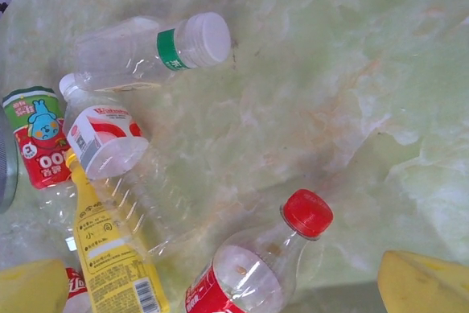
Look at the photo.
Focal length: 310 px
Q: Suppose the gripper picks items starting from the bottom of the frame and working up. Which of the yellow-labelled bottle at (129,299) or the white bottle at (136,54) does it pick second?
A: The white bottle
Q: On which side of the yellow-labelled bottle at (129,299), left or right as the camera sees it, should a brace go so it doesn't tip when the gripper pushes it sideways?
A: Left
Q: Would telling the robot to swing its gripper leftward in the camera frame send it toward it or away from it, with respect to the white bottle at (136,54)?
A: Toward it
